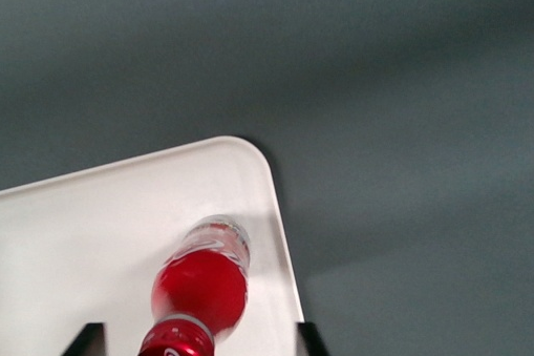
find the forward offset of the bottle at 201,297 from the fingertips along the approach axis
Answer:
3.4 cm
